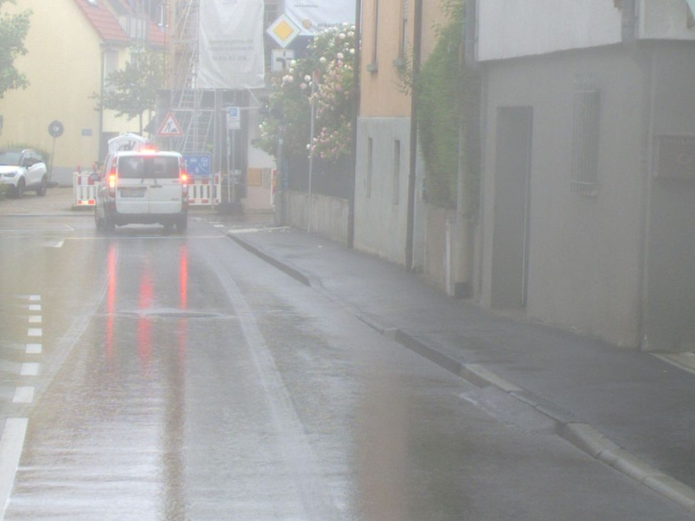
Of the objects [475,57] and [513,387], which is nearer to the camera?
[513,387]

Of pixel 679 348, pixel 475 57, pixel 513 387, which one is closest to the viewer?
pixel 513 387

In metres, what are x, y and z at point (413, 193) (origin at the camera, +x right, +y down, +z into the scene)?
(0.94, -0.95, 34.52)

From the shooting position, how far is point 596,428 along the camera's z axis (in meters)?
13.6

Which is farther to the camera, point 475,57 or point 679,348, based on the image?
point 475,57

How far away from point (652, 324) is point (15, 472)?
7.68 meters

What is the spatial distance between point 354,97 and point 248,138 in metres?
33.6

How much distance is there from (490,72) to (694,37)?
8.23 metres

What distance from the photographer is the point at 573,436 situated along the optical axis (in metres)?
13.7

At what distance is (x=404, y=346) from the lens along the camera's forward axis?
66.1ft

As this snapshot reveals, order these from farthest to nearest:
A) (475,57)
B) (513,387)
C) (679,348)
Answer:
(475,57) > (679,348) > (513,387)

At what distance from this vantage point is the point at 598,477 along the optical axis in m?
12.0

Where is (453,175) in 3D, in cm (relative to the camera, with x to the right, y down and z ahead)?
(127, -101, 2929)

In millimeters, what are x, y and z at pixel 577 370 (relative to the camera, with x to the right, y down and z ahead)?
(1568, 750, 16669)

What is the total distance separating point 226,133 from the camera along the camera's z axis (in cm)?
7090

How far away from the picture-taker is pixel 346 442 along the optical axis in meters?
54.4

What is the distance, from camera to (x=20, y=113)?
3079 inches

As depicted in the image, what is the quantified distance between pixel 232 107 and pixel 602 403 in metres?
57.5

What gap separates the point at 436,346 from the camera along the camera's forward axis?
65.6ft

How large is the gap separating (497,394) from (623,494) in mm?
4729

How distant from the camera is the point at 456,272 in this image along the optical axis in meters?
29.5

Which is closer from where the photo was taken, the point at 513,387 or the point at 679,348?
the point at 513,387

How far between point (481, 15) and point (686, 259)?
8784 mm
